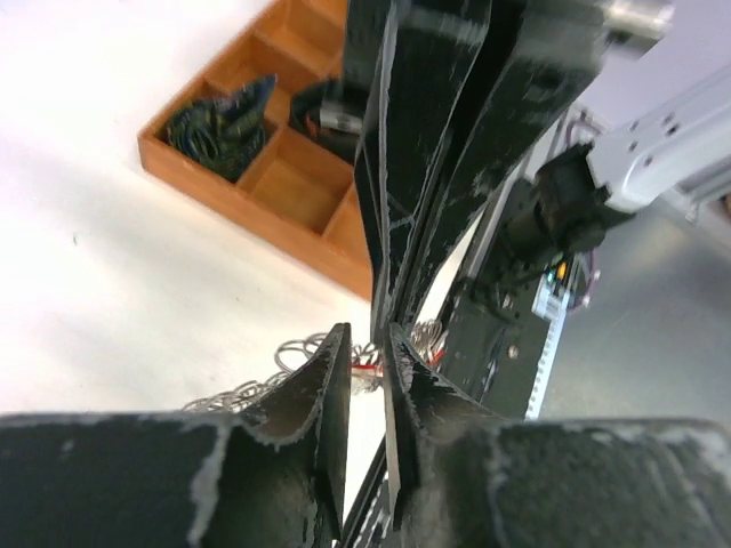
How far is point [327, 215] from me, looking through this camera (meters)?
0.446 m

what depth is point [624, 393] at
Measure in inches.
19.7 in

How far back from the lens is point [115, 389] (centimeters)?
33.1 cm

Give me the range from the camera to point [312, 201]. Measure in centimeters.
44.7 cm

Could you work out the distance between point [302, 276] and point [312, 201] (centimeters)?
8.1 cm

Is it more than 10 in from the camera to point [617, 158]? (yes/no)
Yes

